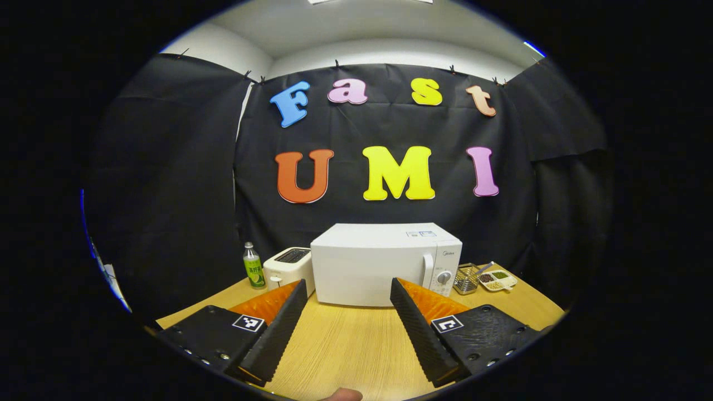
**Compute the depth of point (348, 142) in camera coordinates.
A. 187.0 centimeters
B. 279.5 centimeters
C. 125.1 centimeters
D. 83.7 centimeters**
D

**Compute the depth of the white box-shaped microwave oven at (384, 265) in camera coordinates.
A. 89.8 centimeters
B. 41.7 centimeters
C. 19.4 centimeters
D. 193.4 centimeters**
B

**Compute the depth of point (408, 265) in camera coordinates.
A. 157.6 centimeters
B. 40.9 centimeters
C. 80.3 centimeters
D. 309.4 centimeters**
B

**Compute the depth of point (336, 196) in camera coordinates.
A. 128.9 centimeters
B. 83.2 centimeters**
B

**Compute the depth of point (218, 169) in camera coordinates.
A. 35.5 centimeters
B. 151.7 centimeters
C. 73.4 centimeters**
C

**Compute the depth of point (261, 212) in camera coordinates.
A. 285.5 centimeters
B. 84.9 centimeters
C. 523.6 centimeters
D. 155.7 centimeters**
B

